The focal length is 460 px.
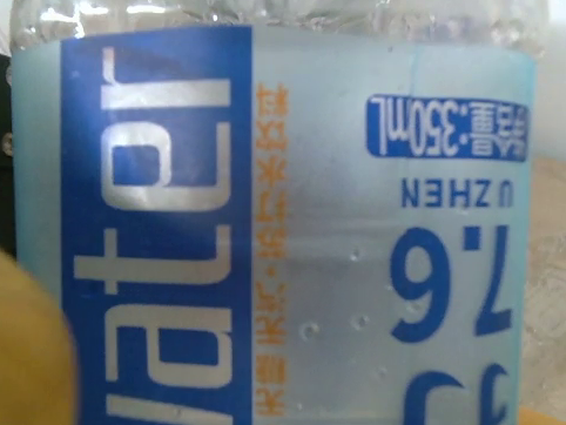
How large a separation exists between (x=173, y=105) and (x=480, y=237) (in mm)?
41

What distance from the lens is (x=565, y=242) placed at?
473 mm

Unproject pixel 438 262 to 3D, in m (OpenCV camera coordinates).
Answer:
(0.019, 0.006, 0.057)

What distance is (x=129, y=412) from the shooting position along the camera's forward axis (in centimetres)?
5.2

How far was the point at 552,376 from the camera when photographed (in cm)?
37.3

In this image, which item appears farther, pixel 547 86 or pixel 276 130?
pixel 547 86

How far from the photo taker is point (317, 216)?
2.17 inches

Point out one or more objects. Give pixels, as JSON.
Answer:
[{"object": "clear water bottle", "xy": [287, 245]}]

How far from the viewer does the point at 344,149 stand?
2.19 inches

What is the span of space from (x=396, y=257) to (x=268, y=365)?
0.02 metres

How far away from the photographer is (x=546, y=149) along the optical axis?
59.2 centimetres

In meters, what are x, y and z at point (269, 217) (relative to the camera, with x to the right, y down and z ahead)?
(-0.002, 0.001, 0.055)

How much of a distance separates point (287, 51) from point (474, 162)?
0.088 ft

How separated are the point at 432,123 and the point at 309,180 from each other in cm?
1.7

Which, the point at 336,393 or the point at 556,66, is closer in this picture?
the point at 336,393

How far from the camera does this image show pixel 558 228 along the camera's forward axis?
0.49 m

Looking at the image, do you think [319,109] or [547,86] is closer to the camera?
[319,109]

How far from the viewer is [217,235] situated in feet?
0.18
